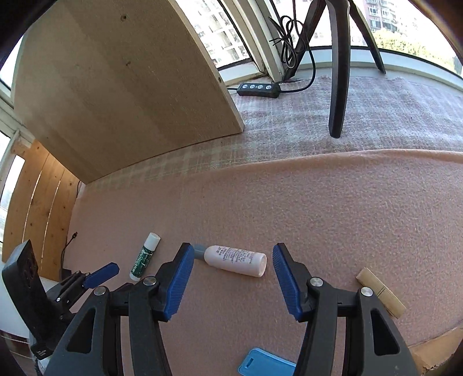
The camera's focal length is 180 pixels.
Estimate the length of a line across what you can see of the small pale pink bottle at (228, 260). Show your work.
Actual size ≈ 2.0 cm
Opposite edges: (227, 270), (231, 247)
Size in pixels = sqrt((231 - 227)^2 + (270 - 247)^2) = 23 px
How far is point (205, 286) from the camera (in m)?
0.164
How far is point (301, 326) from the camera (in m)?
0.114
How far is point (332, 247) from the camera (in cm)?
12.9
